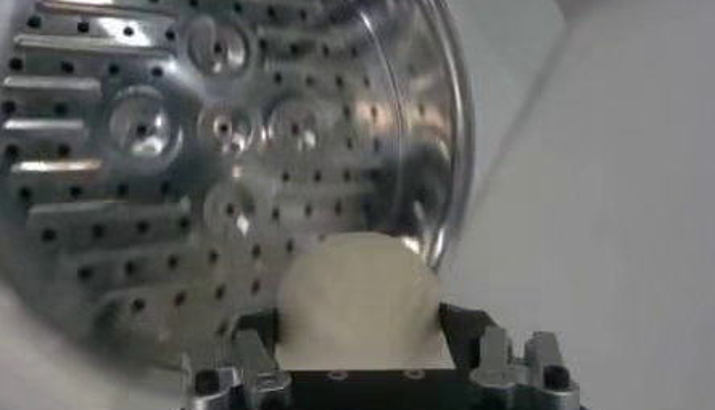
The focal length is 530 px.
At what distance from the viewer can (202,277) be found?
328 millimetres

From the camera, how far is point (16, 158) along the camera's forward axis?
27.4 centimetres

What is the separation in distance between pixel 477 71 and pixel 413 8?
0.34 m

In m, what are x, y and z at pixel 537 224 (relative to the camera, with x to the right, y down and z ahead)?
(0.194, 0.021, 0.582)

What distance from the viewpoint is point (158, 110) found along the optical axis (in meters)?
0.32

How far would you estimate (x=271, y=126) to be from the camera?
1.160ft

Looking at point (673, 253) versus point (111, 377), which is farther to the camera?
point (673, 253)

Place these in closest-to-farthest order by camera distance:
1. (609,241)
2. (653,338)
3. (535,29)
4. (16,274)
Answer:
(16,274)
(653,338)
(609,241)
(535,29)

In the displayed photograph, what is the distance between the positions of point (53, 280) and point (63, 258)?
1.4 centimetres

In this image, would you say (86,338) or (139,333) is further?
(139,333)

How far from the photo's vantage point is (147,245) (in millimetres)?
312

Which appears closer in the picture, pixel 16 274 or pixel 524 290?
pixel 16 274

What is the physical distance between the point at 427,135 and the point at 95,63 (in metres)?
0.21

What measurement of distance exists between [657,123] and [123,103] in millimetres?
512

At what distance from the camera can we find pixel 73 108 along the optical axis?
290mm

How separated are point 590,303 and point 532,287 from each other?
6.5 cm

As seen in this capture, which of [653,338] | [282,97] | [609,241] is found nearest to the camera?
[282,97]

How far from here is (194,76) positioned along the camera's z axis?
1.079ft

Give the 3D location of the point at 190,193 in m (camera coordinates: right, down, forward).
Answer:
(-0.104, -0.007, 0.326)

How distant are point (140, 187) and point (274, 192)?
85 mm

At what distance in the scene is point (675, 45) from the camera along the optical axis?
23.78 inches

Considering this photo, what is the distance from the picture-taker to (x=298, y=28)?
0.37 meters

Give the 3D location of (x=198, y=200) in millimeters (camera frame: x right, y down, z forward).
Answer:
(-99, -3, 329)
